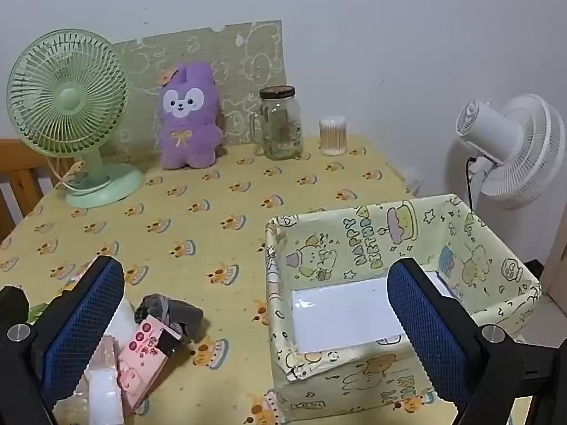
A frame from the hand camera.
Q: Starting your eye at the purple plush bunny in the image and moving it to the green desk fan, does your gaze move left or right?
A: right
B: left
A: B: left
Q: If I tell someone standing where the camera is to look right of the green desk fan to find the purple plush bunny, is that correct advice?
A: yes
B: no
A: A: yes
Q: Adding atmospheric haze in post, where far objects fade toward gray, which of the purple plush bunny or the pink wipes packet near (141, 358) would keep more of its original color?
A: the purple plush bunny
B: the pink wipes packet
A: B: the pink wipes packet
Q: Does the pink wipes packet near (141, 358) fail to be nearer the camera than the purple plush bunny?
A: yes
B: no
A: B: no
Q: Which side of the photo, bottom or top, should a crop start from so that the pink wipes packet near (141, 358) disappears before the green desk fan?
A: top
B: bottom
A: B: bottom
